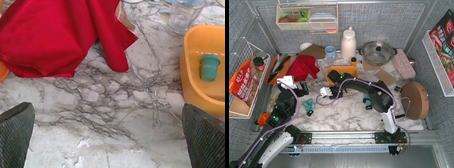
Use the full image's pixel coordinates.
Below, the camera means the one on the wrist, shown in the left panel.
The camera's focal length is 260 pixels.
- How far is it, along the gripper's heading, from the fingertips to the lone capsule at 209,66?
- ~23.0 cm.
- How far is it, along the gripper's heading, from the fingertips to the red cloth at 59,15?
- ~28.9 cm.
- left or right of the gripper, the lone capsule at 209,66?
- Right.
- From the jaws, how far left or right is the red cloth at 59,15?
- Left: 8.0 cm.
